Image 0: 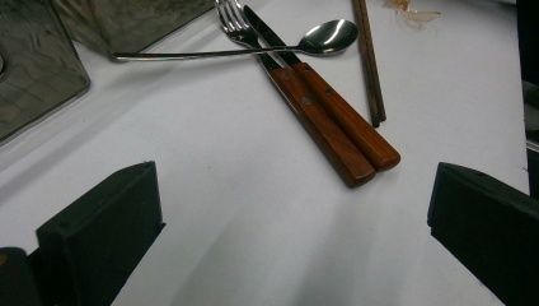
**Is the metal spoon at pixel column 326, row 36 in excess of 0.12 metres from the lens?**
yes

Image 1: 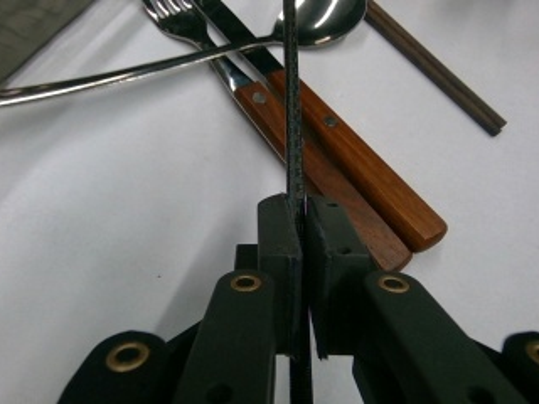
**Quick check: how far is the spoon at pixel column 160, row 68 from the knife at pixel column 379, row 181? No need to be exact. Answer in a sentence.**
The estimated distance from the knife at pixel column 379, row 181 to the spoon at pixel column 160, row 68 is 0.10 metres.

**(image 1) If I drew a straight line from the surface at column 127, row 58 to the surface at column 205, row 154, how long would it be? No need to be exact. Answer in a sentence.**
Taking depth into account, the surface at column 127, row 58 and the surface at column 205, row 154 are 0.07 metres apart.

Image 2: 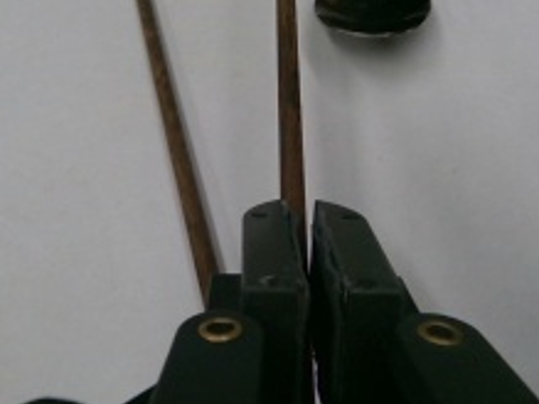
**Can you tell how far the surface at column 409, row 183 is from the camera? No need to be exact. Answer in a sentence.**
Relative to the camera, the surface at column 409, row 183 sits at a depth of 0.15 metres.

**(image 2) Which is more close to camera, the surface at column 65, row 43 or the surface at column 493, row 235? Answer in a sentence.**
For the surface at column 65, row 43 versus the surface at column 493, row 235, closer to the camera is the surface at column 493, row 235.

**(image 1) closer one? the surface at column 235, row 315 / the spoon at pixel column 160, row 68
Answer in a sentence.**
Comparing the surface at column 235, row 315 with the spoon at pixel column 160, row 68, the nearer to the camera is the surface at column 235, row 315.

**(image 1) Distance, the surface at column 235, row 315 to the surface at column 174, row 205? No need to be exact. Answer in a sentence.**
Between the surface at column 235, row 315 and the surface at column 174, row 205, the distance is 0.08 metres.

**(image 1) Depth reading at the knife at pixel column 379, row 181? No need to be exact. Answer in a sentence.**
From the lens, the knife at pixel column 379, row 181 is about 0.14 metres away.

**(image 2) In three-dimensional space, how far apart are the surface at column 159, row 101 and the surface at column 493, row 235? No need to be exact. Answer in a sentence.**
The distance from the surface at column 159, row 101 to the surface at column 493, row 235 is 0.11 metres.

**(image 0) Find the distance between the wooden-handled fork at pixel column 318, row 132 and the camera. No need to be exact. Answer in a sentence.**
The camera is separated from the wooden-handled fork at pixel column 318, row 132 by 0.16 metres.

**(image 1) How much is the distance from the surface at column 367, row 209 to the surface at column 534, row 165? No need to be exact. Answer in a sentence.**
The distance of the surface at column 367, row 209 from the surface at column 534, row 165 is about 0.09 metres.

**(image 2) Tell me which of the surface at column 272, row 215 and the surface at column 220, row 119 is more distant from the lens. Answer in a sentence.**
Between the surface at column 272, row 215 and the surface at column 220, row 119, the greater distance from the camera belongs to the surface at column 220, row 119.

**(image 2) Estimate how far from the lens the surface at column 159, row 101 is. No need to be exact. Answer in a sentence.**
The depth of the surface at column 159, row 101 is 0.17 metres.

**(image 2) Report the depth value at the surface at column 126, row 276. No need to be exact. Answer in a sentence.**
From where the picture was taken, the surface at column 126, row 276 is about 0.14 metres away.

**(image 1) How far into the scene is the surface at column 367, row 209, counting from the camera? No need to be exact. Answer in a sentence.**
The surface at column 367, row 209 is at a depth of 0.13 metres.

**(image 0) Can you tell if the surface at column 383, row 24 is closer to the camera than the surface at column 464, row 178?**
no

